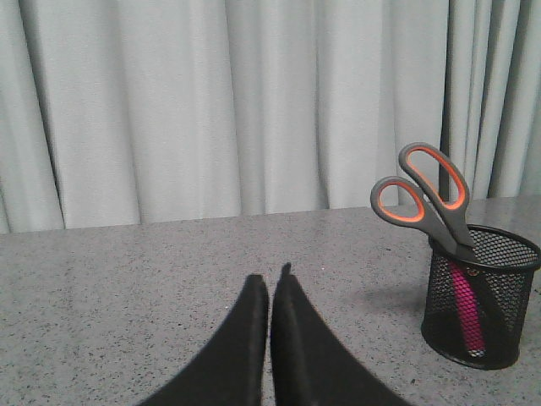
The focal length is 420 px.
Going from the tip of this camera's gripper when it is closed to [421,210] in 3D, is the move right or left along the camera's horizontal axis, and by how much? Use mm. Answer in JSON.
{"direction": "right", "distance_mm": 129}

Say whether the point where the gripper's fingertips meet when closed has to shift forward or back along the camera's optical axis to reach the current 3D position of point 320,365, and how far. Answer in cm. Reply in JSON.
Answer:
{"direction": "back", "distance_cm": 4.5}

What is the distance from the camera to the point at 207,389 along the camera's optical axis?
0.064m

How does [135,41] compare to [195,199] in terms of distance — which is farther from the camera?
[195,199]

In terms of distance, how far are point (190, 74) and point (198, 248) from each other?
0.243 metres

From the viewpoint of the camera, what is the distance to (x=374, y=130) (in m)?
0.683

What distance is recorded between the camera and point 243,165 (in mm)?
676

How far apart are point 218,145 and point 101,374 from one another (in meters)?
0.359

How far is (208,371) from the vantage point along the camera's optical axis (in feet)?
0.225

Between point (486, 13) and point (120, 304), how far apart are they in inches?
27.65

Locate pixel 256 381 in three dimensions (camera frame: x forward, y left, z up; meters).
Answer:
(0.067, 0.002, -0.031)

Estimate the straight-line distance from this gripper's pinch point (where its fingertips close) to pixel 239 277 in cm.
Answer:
38.6

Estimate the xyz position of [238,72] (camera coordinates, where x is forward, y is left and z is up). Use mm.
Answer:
(631, 49, 172)

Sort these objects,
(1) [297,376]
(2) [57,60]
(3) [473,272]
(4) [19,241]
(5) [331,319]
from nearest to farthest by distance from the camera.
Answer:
(1) [297,376]
(3) [473,272]
(5) [331,319]
(2) [57,60]
(4) [19,241]

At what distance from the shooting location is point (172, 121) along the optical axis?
62.0 centimetres

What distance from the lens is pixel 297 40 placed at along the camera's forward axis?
24.39 inches

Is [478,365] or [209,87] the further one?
[209,87]

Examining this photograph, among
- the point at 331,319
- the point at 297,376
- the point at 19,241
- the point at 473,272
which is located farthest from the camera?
the point at 19,241

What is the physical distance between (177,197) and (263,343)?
0.599 m

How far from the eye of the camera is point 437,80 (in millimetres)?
723

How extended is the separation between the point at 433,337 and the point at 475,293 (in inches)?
2.58

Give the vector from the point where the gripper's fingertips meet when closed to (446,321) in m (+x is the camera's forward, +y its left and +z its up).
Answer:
(0.248, -0.152, -0.084)

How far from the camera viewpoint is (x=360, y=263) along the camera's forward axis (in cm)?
53.0

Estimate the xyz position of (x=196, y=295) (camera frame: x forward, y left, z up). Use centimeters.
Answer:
(45.3, 8.1, -11.9)

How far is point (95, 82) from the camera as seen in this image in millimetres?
557

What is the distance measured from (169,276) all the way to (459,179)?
1.085ft

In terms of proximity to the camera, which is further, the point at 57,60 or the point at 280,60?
the point at 280,60
